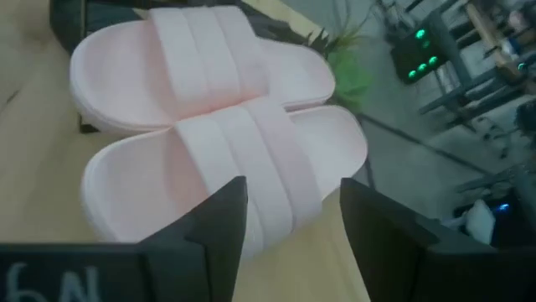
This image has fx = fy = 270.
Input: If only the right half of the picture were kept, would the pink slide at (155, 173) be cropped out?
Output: yes
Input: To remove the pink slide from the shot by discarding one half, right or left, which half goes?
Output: left
